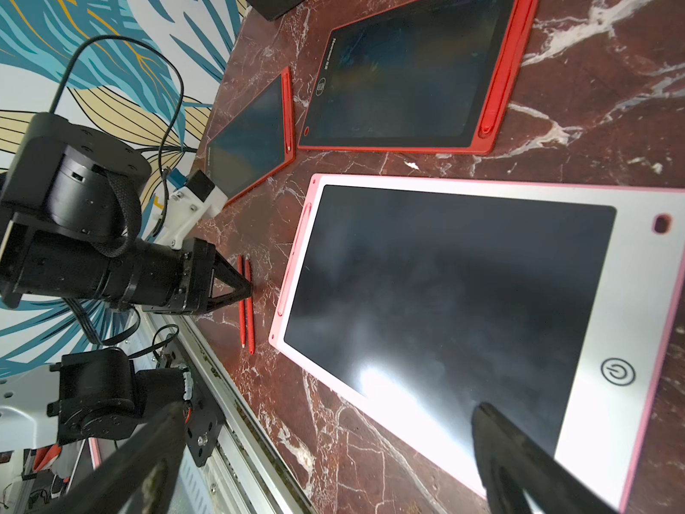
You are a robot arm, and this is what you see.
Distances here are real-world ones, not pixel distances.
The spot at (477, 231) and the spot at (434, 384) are 0.107m apart.
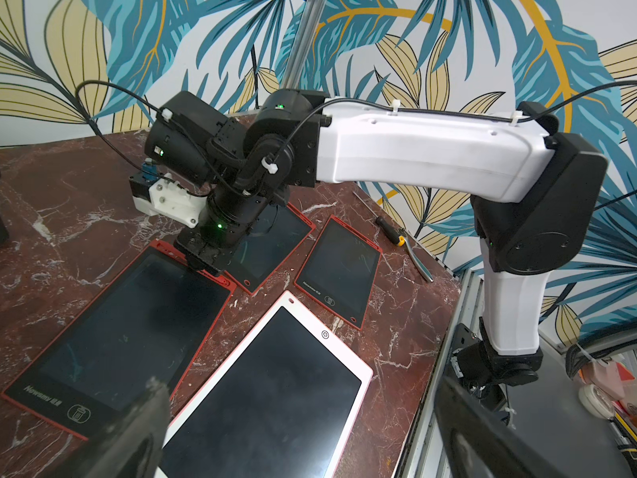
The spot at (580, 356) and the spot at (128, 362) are 0.938m apart.
